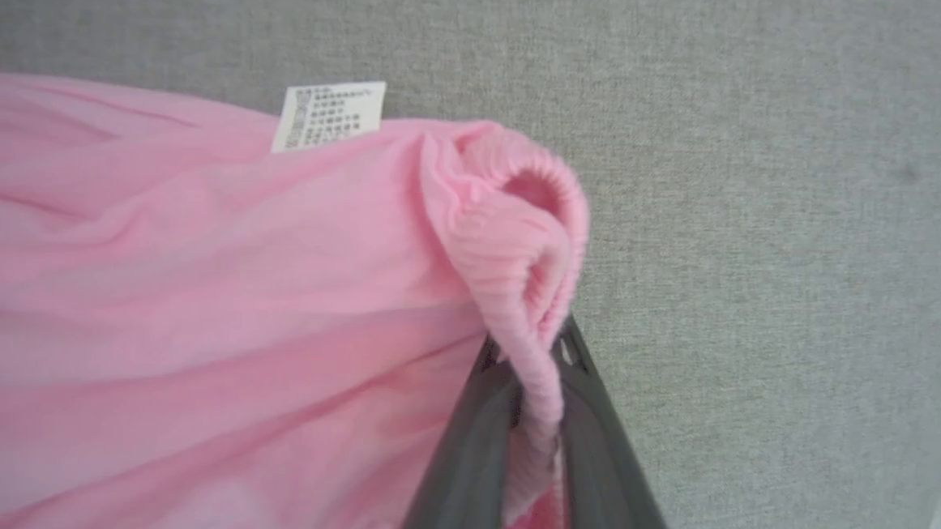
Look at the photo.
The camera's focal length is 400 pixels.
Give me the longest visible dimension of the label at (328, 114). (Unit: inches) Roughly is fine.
1 in

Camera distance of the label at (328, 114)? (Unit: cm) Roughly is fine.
11 cm

